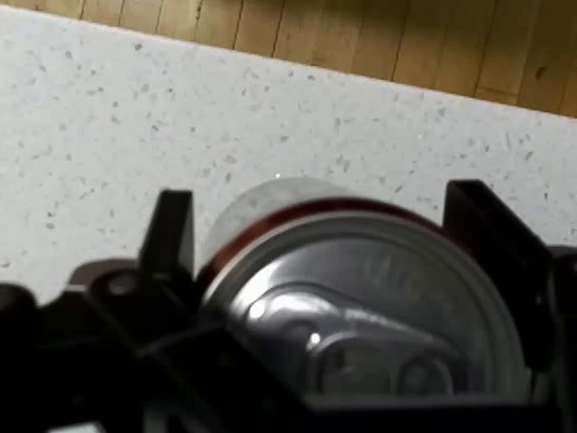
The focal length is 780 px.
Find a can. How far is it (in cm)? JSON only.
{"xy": [365, 307], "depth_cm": 13.3}
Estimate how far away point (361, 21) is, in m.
1.104
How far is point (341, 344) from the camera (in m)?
0.131
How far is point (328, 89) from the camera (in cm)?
28.9
